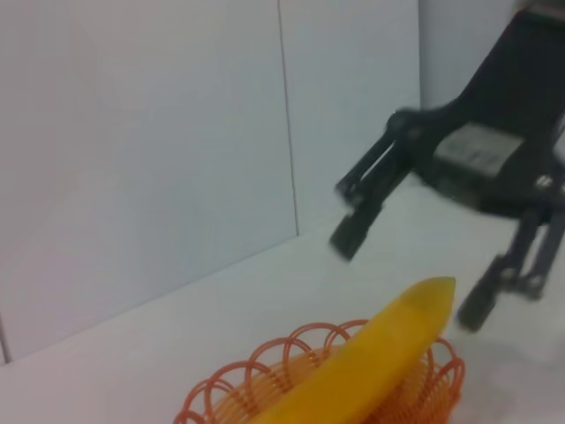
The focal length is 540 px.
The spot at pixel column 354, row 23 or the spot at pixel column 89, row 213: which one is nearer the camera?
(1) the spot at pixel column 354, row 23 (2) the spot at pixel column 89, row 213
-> 2
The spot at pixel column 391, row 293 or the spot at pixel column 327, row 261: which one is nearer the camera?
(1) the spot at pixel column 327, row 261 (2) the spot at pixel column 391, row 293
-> 2
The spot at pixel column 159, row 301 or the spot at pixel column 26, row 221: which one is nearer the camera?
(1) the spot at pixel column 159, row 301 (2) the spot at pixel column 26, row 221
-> 2
